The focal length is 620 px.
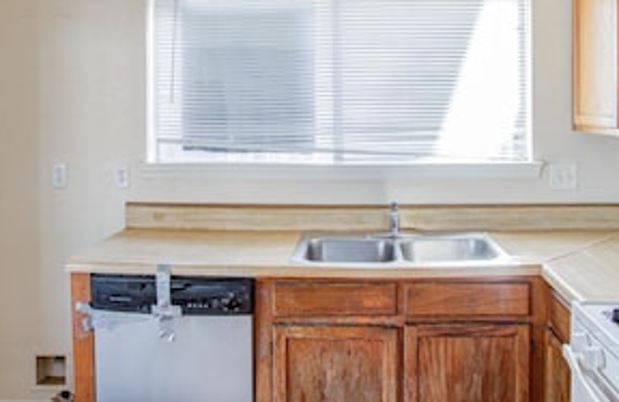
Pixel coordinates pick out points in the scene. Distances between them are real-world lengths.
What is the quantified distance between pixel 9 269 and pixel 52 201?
14.6 inches

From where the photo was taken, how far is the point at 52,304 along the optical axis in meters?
2.99

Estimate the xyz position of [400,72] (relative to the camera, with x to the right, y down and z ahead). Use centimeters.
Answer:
(42, -60, 278)

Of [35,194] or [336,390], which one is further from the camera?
[35,194]

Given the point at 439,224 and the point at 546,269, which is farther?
the point at 439,224

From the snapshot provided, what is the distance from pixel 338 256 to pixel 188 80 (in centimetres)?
106

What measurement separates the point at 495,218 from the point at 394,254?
0.50 meters

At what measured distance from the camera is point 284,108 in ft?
9.34

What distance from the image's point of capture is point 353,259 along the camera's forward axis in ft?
9.14

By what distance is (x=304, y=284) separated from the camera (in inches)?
91.5

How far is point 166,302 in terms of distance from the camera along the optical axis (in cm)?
234

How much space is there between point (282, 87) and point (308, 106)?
15 cm

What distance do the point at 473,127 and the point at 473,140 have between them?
0.19 feet

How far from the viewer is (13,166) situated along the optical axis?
2917 mm

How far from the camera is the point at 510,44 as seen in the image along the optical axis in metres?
2.73

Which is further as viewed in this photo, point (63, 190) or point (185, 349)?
point (63, 190)

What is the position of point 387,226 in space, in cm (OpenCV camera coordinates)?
(35, 10, 282)

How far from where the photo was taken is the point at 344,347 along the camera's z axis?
2343 millimetres

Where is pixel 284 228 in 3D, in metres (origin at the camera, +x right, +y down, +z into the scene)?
(-0.11, 0.11, 2.85)

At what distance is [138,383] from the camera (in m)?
2.43

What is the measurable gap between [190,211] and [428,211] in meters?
1.08
